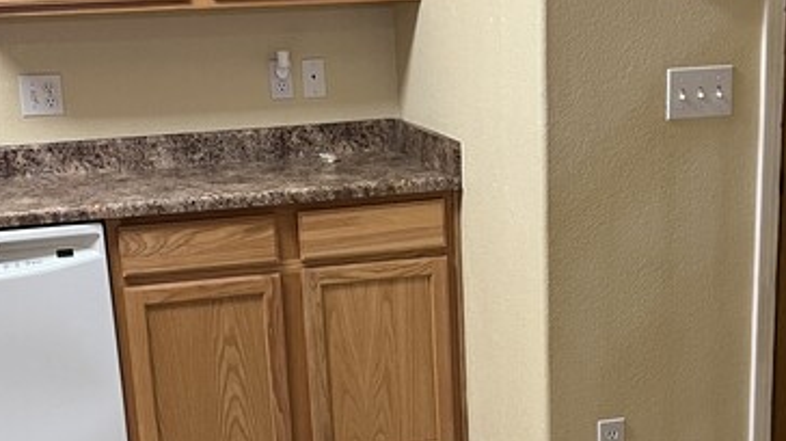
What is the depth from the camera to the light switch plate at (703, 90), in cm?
305.7
